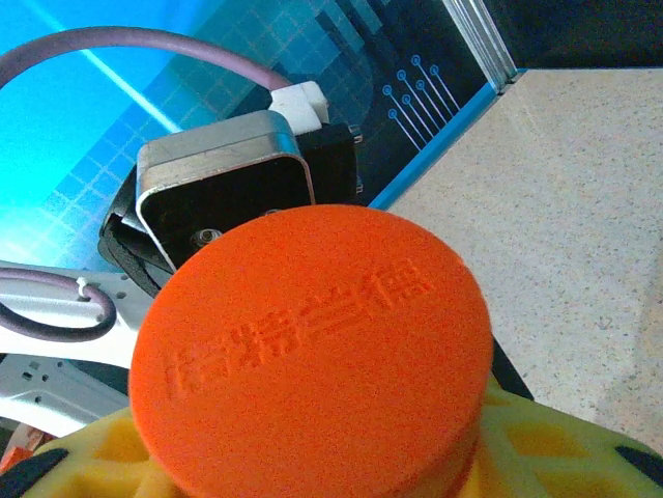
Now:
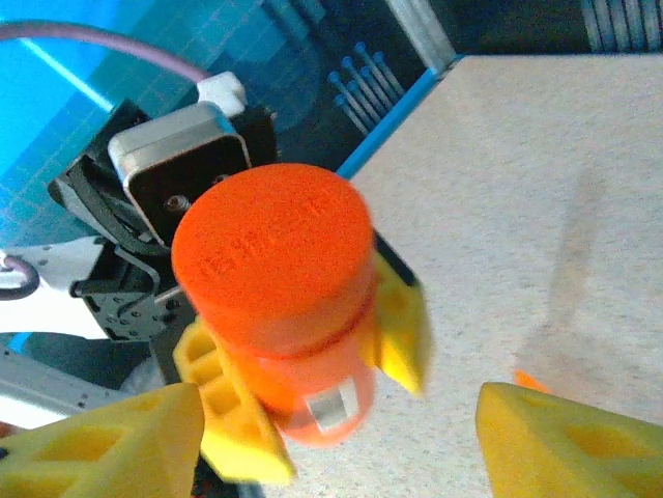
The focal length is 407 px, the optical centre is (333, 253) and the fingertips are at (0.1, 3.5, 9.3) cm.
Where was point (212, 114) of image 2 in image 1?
[271, 128]
